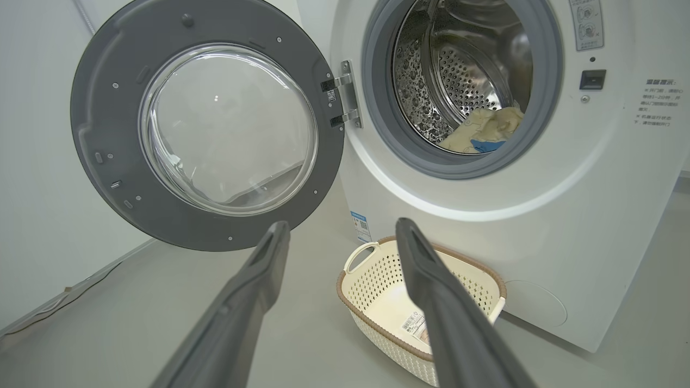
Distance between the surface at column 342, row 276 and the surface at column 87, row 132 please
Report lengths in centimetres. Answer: 46.8
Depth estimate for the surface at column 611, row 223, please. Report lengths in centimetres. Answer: 31.0
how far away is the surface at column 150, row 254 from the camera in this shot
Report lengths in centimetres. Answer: 109.3
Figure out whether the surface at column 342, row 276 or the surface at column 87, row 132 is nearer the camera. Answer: surface at column 87, row 132
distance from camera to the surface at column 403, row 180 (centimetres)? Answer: 56.5
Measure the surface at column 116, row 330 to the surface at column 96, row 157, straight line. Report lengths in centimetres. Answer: 68.8
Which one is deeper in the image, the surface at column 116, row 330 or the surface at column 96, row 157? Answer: surface at column 116, row 330
